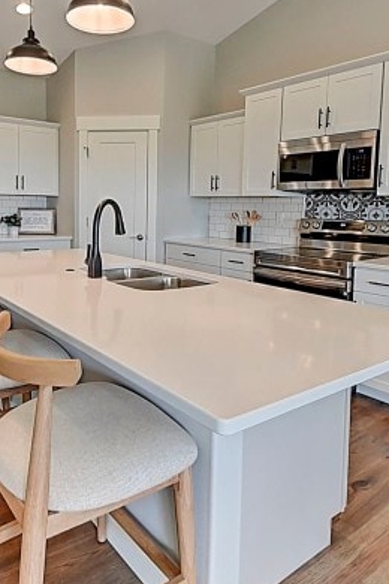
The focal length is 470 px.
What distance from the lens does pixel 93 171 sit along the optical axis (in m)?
4.55

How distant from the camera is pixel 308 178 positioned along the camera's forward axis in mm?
3634

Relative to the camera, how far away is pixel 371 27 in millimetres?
3574

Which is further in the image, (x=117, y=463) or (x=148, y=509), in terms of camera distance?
(x=148, y=509)

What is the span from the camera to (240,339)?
4.44ft

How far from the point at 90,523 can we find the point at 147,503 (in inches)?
18.5

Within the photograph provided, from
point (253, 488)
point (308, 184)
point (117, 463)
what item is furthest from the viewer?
point (308, 184)

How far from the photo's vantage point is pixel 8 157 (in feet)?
14.8

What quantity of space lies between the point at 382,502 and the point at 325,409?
2.71 ft

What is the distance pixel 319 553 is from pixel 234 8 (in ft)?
13.8

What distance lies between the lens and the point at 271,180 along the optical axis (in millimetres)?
3978

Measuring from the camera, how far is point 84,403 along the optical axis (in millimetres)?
1433

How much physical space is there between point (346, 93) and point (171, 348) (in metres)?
2.87

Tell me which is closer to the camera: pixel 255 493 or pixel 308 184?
pixel 255 493

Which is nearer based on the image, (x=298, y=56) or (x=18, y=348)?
(x=18, y=348)

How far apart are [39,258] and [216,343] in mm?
1877

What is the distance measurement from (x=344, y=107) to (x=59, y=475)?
10.4 ft

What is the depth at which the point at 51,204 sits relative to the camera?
5.07 m

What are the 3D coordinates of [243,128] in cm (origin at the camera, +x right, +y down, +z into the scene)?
(43, -152, 421)

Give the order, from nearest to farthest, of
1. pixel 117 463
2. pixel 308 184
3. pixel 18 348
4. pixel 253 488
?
1. pixel 117 463
2. pixel 253 488
3. pixel 18 348
4. pixel 308 184

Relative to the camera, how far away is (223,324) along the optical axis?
1.51m

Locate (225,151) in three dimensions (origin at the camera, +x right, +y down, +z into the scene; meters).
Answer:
(0.28, -1.36, 4.40)

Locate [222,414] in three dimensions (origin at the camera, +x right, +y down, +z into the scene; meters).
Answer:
(0.04, 0.21, 0.87)
